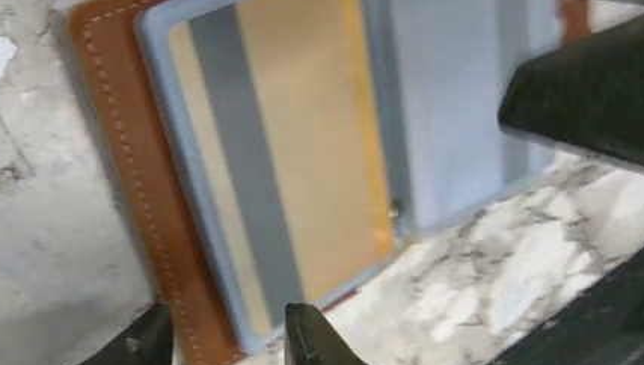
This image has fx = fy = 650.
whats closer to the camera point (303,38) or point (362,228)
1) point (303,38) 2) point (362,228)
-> 1) point (303,38)
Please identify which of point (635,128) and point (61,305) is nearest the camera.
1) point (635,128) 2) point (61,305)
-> 1) point (635,128)
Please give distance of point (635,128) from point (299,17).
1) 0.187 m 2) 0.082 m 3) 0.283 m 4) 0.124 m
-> 2) 0.082 m
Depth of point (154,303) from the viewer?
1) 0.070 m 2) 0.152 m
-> 2) 0.152 m
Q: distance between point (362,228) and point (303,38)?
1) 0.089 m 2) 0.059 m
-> 2) 0.059 m
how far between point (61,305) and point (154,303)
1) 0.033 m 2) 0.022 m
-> 2) 0.022 m
